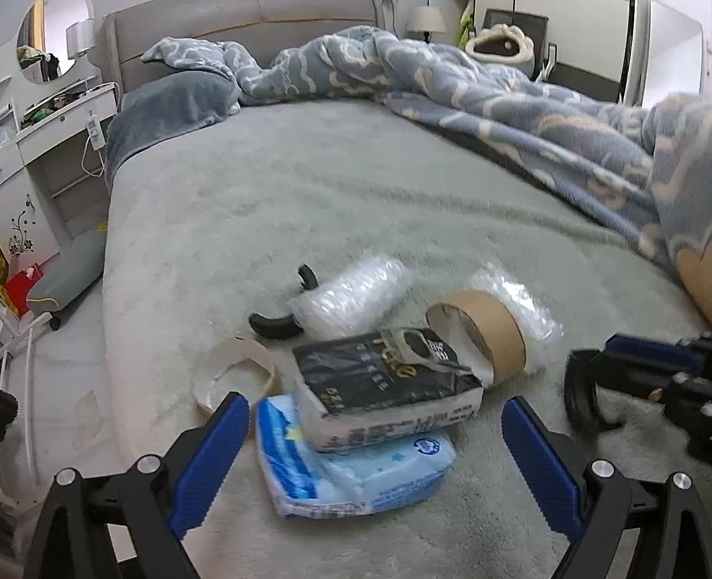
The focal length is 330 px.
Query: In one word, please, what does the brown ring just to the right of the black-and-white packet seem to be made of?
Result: Cardboard
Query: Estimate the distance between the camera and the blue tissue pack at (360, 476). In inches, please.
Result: 4.3
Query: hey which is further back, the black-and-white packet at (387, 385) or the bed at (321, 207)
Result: bed
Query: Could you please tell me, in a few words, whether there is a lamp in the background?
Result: Yes, there is.
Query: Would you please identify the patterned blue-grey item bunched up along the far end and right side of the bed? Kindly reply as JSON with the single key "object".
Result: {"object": "blanket"}
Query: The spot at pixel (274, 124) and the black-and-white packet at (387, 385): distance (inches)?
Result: 25.2
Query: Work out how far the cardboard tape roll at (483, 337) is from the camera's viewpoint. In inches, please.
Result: 5.4
